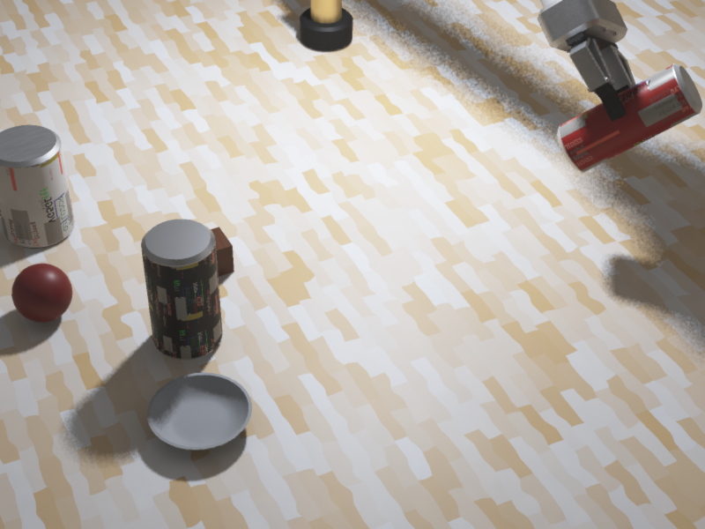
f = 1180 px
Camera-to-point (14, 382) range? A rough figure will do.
42 inches
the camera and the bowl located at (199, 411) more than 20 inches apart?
Yes
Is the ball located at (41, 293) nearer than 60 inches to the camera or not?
Yes
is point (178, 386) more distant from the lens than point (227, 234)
No
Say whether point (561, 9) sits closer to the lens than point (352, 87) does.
Yes
